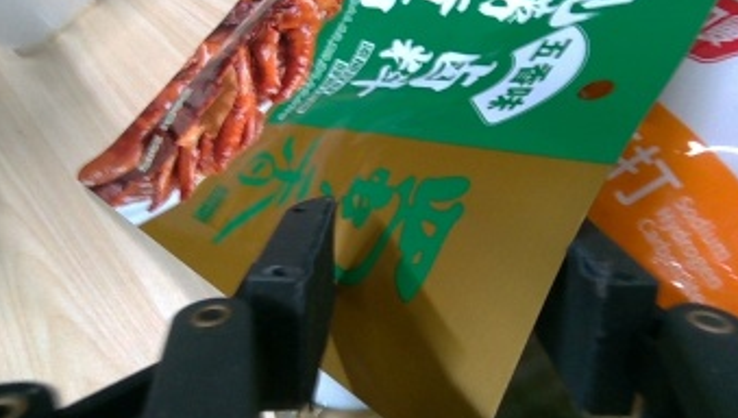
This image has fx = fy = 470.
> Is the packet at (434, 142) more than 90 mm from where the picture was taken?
yes
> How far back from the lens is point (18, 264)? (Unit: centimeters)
21.7 cm
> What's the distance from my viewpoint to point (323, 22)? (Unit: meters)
0.186 m
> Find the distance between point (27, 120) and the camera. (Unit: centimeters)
26.0 cm
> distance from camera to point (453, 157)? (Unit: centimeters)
11.6 cm
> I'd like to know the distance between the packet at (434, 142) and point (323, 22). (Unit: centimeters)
9.2 cm
